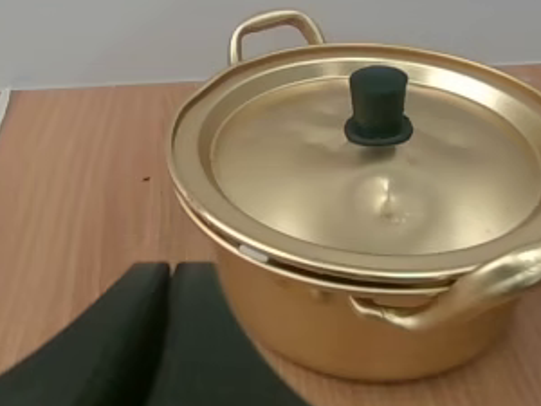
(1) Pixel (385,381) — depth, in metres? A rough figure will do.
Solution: 0.28 m.
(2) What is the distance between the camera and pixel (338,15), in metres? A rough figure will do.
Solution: 0.47 m.
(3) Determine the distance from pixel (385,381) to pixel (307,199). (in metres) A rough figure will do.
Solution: 0.08 m.
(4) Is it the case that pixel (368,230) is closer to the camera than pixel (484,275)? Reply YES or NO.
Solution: NO.
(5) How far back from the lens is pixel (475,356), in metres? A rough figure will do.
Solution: 0.28 m.
